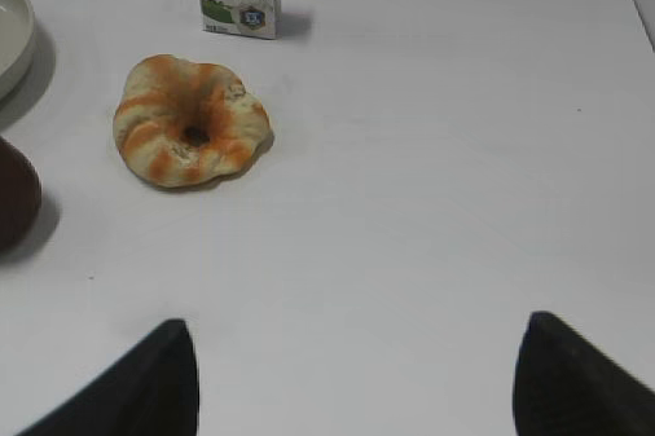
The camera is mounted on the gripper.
1. Report fingertip-to-croissant range. [cm]
Distance from the claw tips to the croissant is estimated at 33.6 cm.
